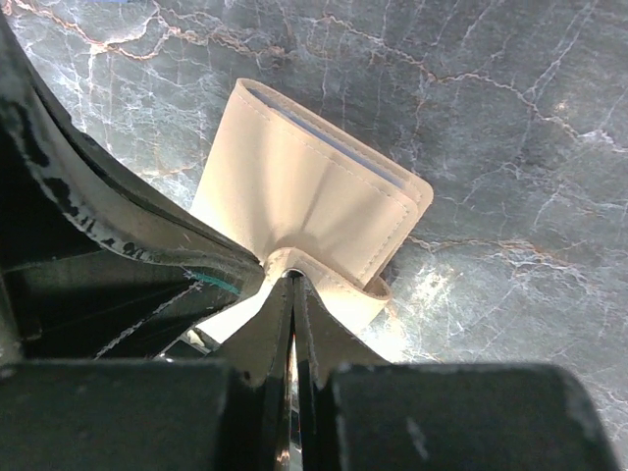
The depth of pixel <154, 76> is 167 millimeters.
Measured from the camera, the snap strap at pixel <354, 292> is 148 millimeters away.
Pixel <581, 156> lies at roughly 125 millimeters from the camera.
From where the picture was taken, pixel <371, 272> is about 144 millimeters away.
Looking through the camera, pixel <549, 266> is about 141 millimeters away.
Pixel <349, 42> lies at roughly 136 millimeters from the camera.
